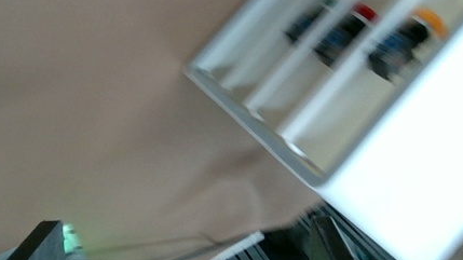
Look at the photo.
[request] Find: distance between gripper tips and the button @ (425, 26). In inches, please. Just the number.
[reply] 13.9
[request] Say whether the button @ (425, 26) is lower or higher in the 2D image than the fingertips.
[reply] higher
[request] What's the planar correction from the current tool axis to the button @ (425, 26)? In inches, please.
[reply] 8.7 to the right; 3.3 up
